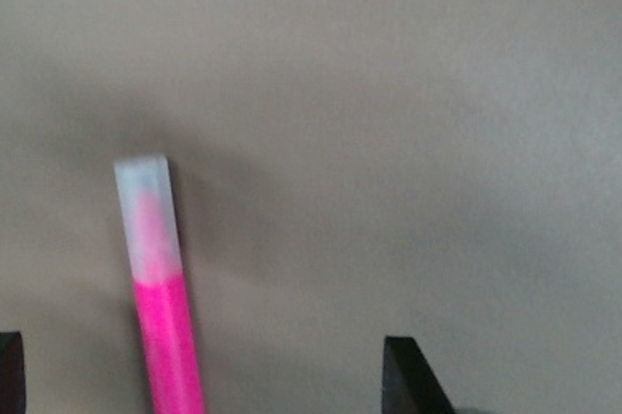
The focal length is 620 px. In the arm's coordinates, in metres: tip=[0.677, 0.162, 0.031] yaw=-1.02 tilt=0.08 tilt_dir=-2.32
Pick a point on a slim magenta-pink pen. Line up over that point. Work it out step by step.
Slim magenta-pink pen: pixel (165, 349)
Where the gripper would land: (214, 300)
Offset right in the image ~ -0.014 m
Offset up in the image ~ -0.011 m
Image right, in the arm's axes = (cos(yaw), sin(yaw)) = (cos(-1.02), sin(-1.02)) = (0.523, -0.852)
Image up, in the arm's axes = (-sin(yaw), cos(yaw)) = (0.852, 0.523)
Move = offset right * image right + offset up * image up = -0.014 * (0.523, -0.852) + (-0.011) * (0.852, 0.523) = (-0.017, 0.006) m
Target = tip + move = (0.677, 0.162) + (-0.017, 0.006) = (0.660, 0.168) m
Distance to move = sqrt((-0.017)**2 + 0.006**2) = 0.018 m
Lined up already (within 0.02 m)? 0.018 < 0.02, so yes
